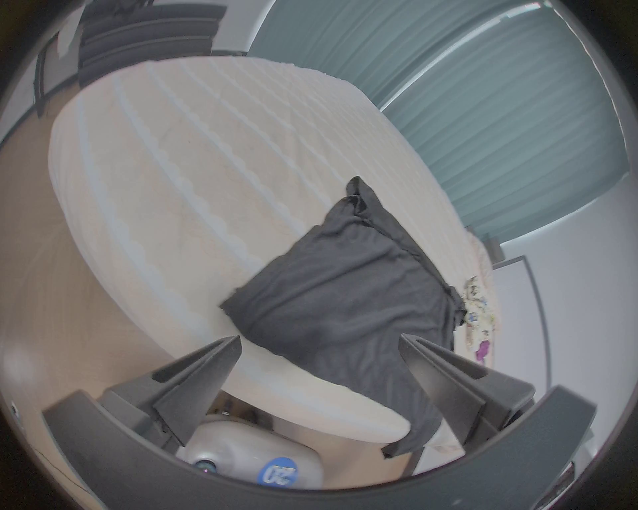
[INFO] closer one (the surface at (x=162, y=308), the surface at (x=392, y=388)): The surface at (x=162, y=308)
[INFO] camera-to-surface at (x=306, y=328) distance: 0.170 metres
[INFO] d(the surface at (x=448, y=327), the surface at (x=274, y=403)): 0.450 metres
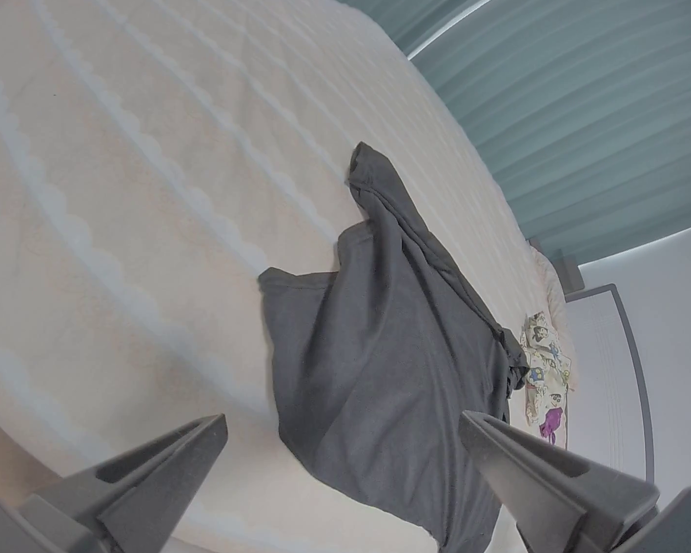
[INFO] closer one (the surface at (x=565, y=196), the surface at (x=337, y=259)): The surface at (x=337, y=259)
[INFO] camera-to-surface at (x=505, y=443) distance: 0.059 metres
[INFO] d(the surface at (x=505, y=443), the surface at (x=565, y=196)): 1.907 metres
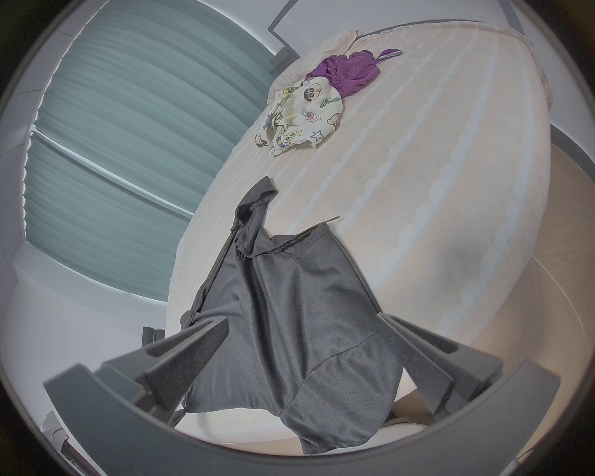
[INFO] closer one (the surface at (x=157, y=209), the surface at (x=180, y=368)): The surface at (x=180, y=368)
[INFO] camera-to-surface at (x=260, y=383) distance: 0.174 metres
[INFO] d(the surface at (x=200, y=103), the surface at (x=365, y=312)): 1.774 metres
